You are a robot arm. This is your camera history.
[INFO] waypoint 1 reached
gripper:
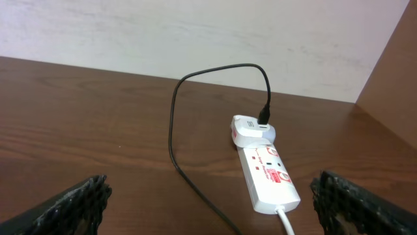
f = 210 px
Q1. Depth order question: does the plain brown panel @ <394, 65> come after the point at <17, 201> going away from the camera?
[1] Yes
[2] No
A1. [1] Yes

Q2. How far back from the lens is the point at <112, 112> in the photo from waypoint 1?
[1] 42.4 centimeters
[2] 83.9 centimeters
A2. [1] 42.4 centimeters

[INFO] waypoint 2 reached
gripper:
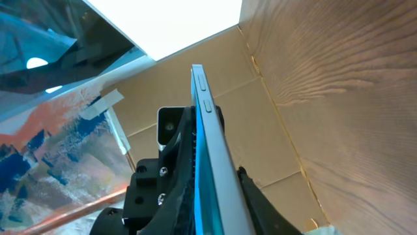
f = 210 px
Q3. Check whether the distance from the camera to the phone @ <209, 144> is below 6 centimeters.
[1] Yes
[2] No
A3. [2] No

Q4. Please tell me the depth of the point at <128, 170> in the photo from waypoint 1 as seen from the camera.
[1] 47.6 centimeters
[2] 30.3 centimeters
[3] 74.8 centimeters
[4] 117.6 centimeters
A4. [2] 30.3 centimeters

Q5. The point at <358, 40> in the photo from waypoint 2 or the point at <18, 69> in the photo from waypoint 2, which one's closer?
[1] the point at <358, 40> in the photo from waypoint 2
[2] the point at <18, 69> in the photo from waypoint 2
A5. [1] the point at <358, 40> in the photo from waypoint 2

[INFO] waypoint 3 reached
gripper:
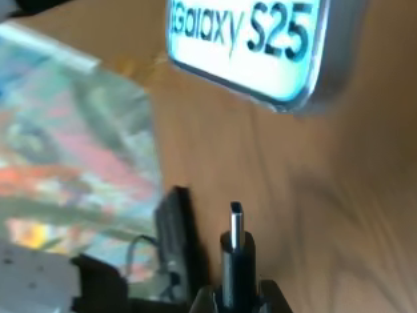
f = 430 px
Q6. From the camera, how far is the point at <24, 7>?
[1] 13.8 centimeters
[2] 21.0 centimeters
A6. [2] 21.0 centimeters

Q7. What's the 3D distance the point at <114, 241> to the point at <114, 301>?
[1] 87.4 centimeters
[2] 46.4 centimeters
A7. [1] 87.4 centimeters

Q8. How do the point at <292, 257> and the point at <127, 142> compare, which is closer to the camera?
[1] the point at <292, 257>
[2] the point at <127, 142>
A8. [1] the point at <292, 257>

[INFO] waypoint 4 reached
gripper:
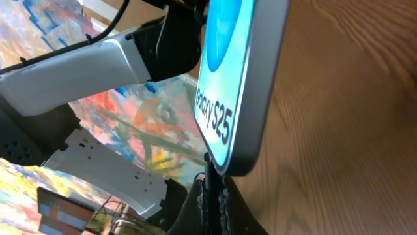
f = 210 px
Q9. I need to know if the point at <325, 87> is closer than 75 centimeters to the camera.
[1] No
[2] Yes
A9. [2] Yes

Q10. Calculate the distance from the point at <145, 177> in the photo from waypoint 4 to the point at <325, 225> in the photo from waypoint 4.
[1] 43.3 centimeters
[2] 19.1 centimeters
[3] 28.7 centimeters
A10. [3] 28.7 centimeters

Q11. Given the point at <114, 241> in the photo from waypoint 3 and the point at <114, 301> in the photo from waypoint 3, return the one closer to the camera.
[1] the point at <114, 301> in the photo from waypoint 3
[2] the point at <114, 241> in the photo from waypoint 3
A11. [1] the point at <114, 301> in the photo from waypoint 3

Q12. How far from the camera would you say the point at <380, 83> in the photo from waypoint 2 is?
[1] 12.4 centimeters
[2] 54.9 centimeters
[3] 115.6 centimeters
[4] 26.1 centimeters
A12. [4] 26.1 centimeters

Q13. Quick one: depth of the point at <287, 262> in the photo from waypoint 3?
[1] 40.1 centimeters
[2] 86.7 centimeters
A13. [1] 40.1 centimeters

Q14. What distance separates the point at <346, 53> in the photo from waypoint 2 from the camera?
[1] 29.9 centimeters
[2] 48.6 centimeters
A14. [1] 29.9 centimeters

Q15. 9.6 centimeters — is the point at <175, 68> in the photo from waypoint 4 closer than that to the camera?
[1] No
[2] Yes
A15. [1] No

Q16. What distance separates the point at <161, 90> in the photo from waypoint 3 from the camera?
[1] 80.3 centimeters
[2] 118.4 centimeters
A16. [1] 80.3 centimeters

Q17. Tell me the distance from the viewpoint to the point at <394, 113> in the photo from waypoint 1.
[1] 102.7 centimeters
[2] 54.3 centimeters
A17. [2] 54.3 centimeters

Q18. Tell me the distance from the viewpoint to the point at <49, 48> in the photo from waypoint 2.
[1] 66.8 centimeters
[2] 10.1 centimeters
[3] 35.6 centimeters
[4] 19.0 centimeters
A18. [1] 66.8 centimeters

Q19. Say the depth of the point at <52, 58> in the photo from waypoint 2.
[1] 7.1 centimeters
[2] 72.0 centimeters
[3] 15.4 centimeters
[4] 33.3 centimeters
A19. [2] 72.0 centimeters

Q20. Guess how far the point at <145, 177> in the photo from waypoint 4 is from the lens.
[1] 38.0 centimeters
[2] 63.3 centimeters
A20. [1] 38.0 centimeters

